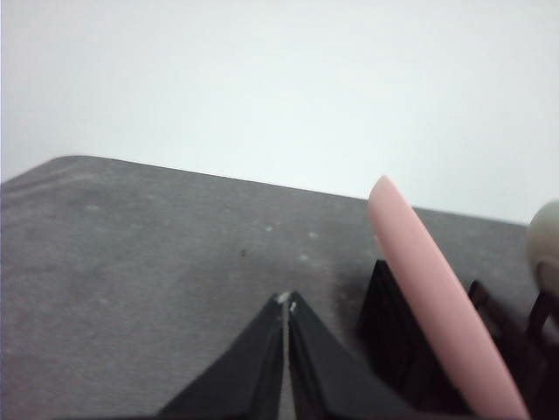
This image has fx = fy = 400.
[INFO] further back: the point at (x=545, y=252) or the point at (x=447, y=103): The point at (x=447, y=103).
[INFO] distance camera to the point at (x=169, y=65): 26.2 in.
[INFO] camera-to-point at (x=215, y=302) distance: 15.3 in.
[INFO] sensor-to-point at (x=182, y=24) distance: 25.2 in.
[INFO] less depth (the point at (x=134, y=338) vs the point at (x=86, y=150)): The point at (x=134, y=338).
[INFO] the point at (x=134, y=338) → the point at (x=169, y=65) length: 19.3 in.
